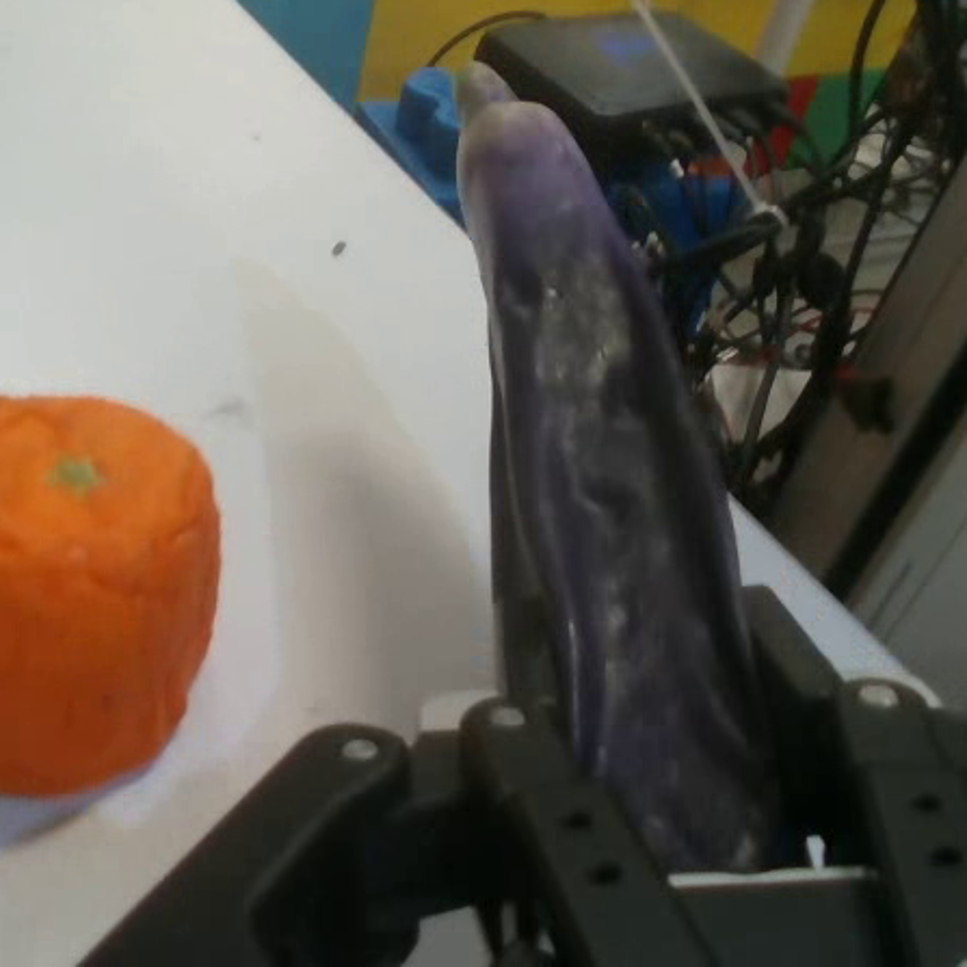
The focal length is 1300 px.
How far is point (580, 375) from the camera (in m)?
0.178
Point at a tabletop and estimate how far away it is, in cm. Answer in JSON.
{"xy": [143, 210], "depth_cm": 37.5}
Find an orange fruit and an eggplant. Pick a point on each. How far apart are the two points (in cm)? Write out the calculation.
Orange fruit: pixel (44, 587), depth ≈ 20.0 cm
Eggplant: pixel (606, 513), depth ≈ 17.0 cm
Gap in the image plane ≈ 8.2 cm
Depth gap = 20.0 - 17.0 = 3.0 cm
Total distance = √(gap in the image plane² + depth gap²) = √(8.2² + 3.0²) = 8.7 cm
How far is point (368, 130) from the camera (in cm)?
102.4
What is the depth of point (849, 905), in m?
0.111
